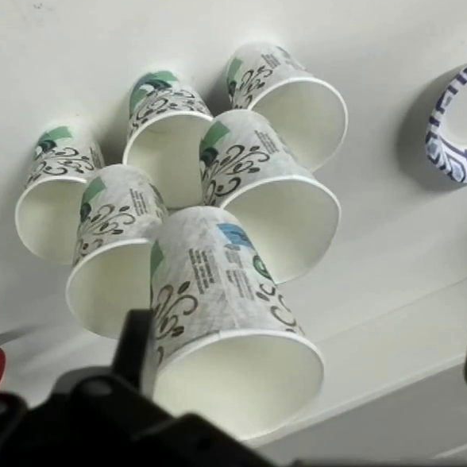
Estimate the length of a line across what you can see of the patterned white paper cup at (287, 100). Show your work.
Actual size ≈ 12.2 cm
Edges: (233, 55), (340, 144)
Size in the image = √((340 − 233)² + (144 − 55)²) = 139 px
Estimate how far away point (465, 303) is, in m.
0.764
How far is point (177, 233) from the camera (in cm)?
32.5
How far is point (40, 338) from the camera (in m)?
0.711
